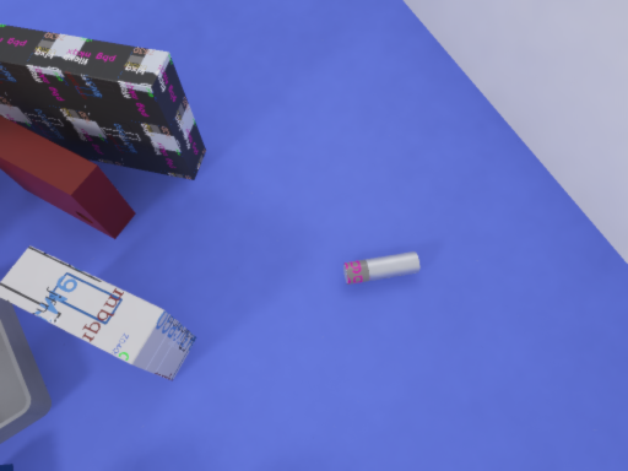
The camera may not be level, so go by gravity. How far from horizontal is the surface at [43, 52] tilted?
~0°

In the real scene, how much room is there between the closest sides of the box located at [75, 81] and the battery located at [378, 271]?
~0.187 metres

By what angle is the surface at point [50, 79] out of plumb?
~0°

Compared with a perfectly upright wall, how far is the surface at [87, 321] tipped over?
~90°

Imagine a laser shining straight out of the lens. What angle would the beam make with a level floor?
~65°

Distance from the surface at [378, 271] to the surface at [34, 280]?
~0.281 metres

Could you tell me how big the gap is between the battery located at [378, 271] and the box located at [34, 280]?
~0.147 metres

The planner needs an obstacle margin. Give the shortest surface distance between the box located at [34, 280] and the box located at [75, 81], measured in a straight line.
~0.135 metres

